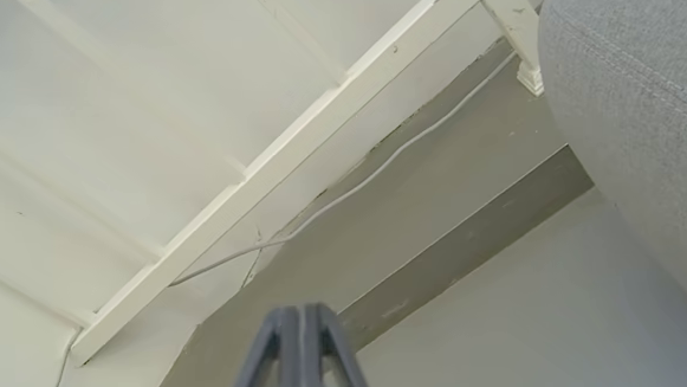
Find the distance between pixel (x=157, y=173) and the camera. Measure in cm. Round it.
103 centimeters
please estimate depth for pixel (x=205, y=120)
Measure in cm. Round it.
100 centimeters
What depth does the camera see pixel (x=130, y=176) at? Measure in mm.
1031 millimeters
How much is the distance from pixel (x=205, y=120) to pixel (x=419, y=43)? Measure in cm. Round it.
42 centimeters
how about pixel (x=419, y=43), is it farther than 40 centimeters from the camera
Yes
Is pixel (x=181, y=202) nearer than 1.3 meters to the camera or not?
Yes
